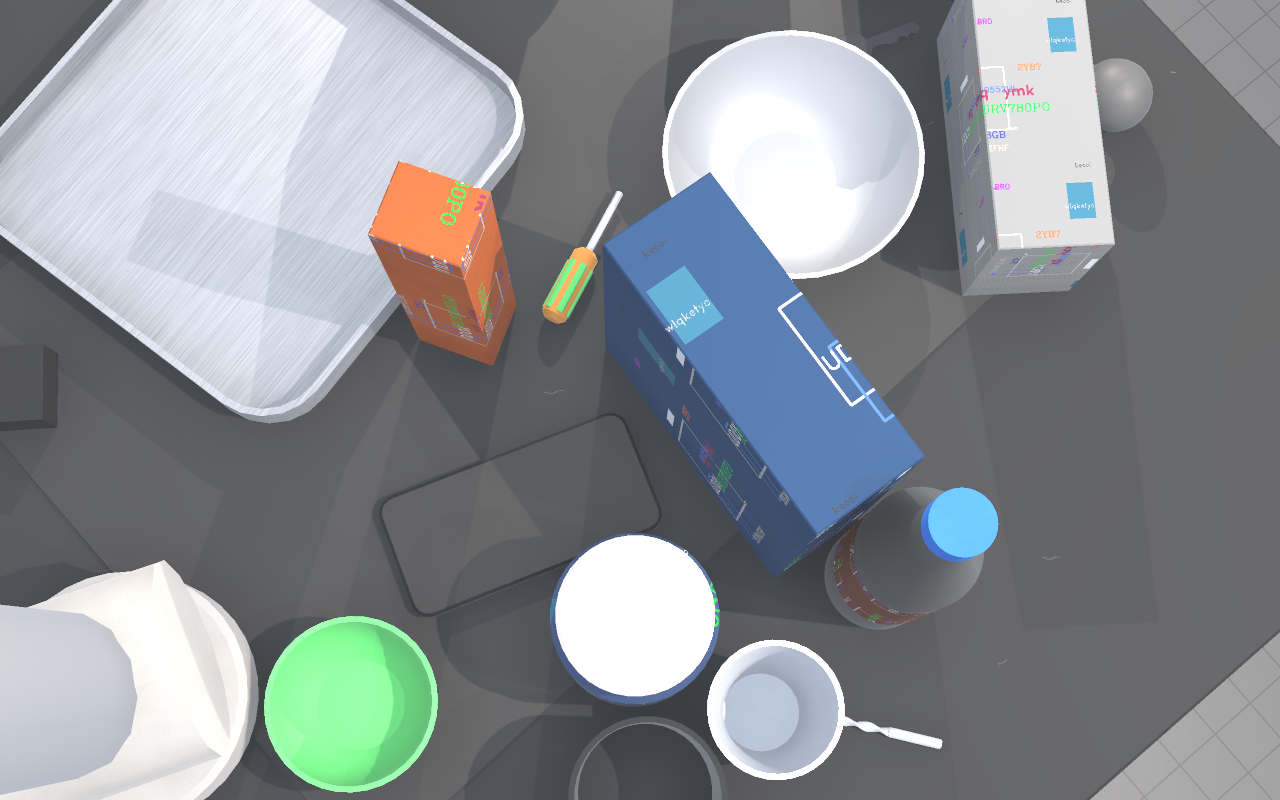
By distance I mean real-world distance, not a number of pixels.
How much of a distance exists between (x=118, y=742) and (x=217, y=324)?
274 millimetres

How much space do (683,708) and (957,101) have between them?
15.05 inches

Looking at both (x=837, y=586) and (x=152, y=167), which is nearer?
(x=837, y=586)

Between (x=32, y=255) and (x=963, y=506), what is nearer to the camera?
(x=963, y=506)

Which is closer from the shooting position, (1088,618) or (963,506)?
(963,506)

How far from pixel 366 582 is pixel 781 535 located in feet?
0.824

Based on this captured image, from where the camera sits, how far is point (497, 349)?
92.3cm

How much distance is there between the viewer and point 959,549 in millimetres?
678

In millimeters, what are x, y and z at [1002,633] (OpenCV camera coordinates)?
(205, 132, 901)

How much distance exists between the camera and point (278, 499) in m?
0.910

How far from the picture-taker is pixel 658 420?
36.32 inches

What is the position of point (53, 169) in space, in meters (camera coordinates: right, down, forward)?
(-0.348, -0.137, 0.946)

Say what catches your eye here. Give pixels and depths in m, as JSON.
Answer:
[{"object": "phone", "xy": [518, 514], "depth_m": 0.902}, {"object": "bowl", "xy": [801, 146], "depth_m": 0.955}]

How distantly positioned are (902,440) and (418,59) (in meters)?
0.416

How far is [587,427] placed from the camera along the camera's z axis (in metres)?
0.913

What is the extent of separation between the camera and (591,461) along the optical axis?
0.909 m

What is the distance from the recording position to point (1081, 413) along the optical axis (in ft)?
3.046

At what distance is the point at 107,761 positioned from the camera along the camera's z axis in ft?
2.466
